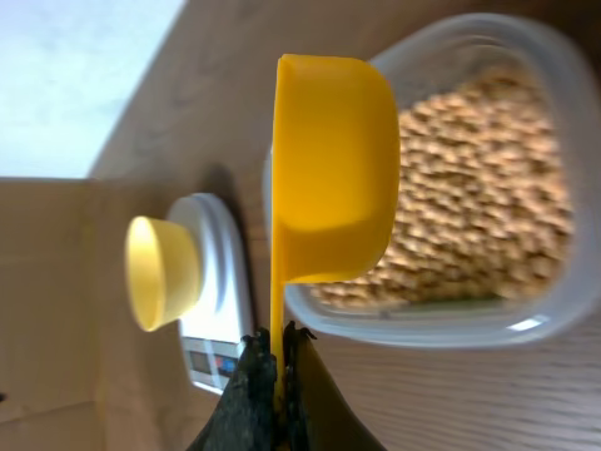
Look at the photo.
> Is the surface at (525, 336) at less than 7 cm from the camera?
No.
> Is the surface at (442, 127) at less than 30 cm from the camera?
Yes.
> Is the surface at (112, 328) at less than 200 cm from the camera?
Yes.
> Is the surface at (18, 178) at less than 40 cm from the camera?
No.
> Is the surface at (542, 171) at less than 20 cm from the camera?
Yes.
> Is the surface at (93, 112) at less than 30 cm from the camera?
No.
